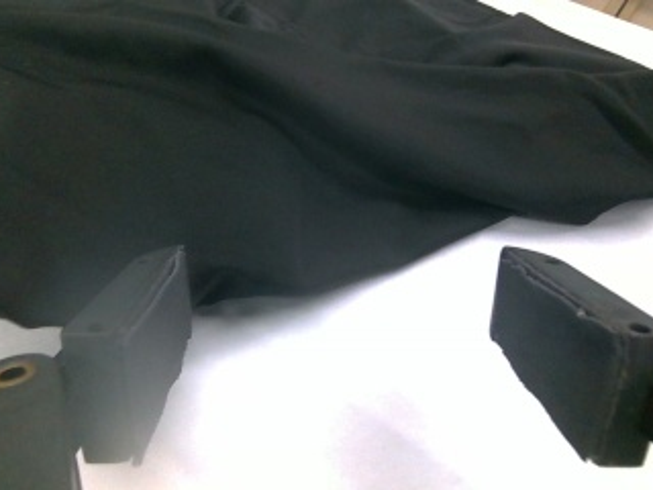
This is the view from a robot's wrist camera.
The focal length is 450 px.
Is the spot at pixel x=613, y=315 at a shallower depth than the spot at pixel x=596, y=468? yep
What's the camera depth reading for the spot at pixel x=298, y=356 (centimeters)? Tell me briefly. 13.2 centimetres, roughly.
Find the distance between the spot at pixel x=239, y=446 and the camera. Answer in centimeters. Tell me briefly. Close to 11.5 centimetres.
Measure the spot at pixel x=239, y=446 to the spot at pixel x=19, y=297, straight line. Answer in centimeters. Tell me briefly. 7.1 centimetres
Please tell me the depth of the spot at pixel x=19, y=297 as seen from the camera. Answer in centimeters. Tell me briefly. I'd estimate 11.3 centimetres.
